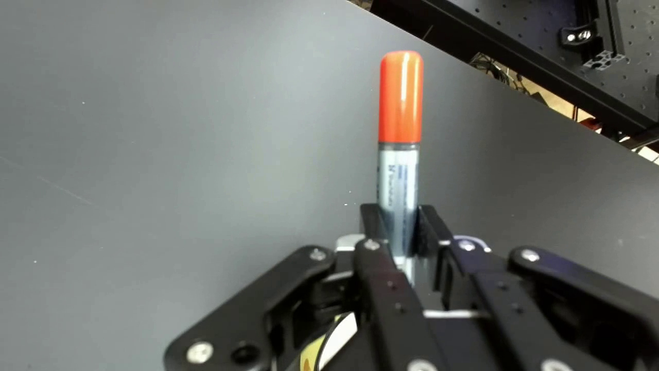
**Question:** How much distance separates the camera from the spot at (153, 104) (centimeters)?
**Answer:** 32.6

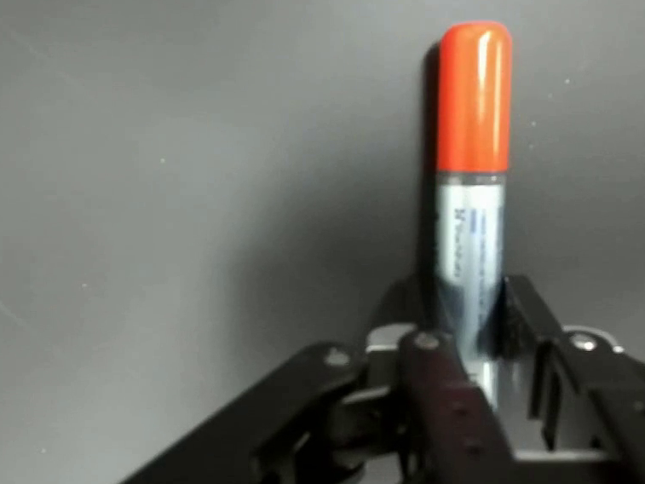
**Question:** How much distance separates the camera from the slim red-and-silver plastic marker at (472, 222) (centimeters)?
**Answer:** 15.6

